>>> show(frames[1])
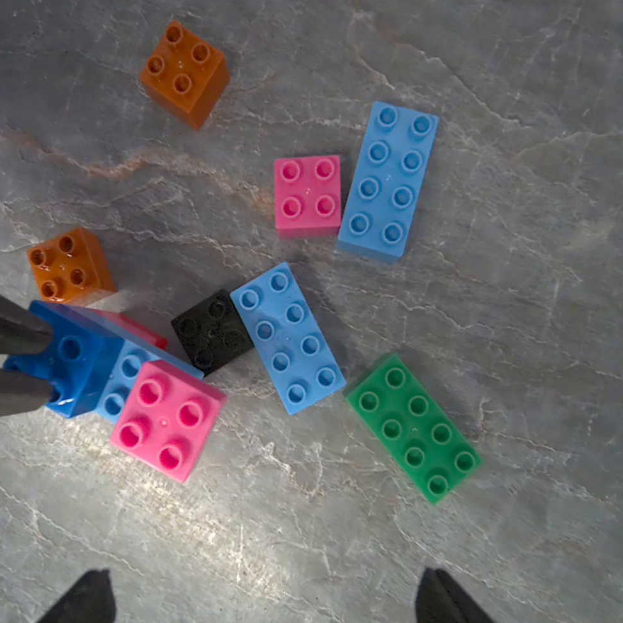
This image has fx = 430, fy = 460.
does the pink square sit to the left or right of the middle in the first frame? left
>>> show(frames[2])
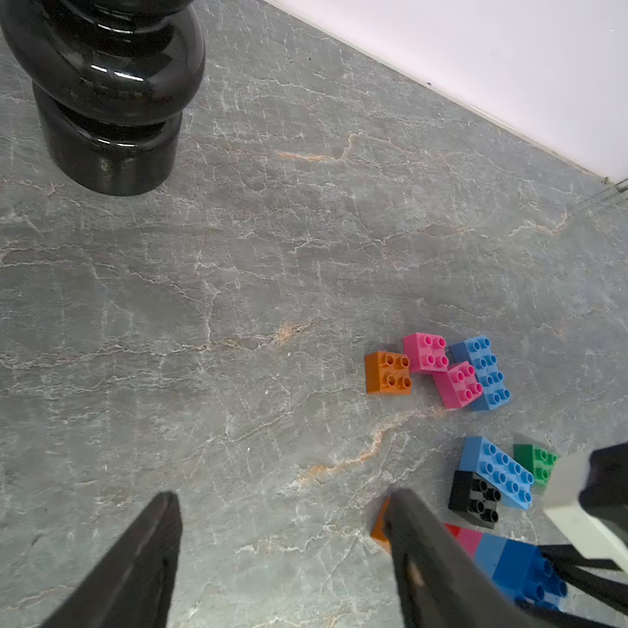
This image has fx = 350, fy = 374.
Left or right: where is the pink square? right
